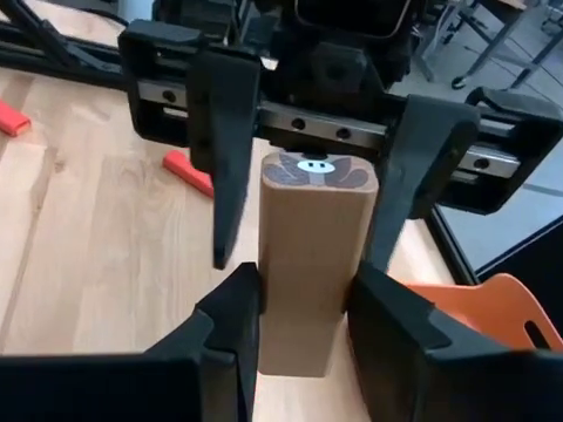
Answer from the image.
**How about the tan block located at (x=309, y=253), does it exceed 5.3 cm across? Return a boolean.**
False

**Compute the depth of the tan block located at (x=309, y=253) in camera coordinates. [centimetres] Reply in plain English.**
Roughly 9.2 cm.

